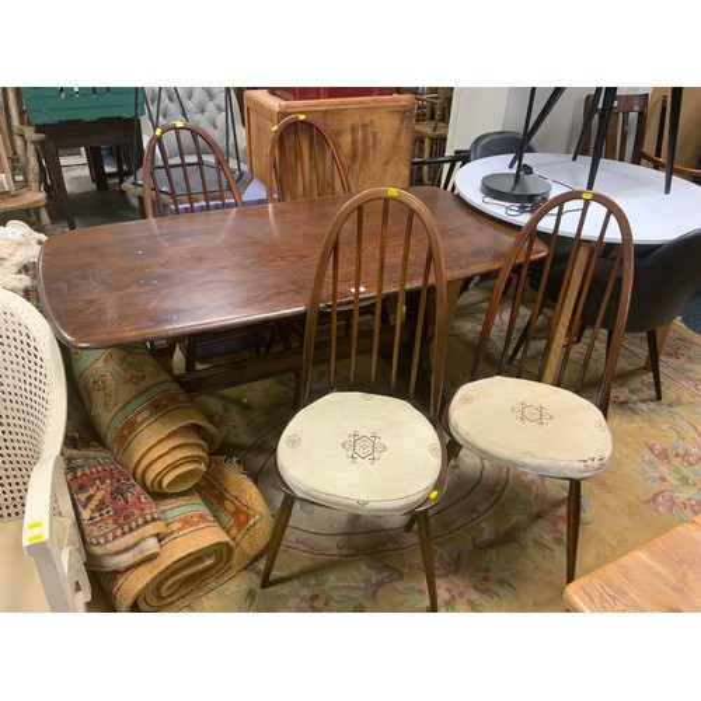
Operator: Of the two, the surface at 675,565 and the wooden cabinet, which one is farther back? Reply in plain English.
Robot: The wooden cabinet is further away.
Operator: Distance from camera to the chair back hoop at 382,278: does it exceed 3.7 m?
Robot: no
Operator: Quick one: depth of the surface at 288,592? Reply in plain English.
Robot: Estimated at 1.98 m.
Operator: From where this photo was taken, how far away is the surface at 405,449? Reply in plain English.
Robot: The surface at 405,449 sits about 1.80 m away.
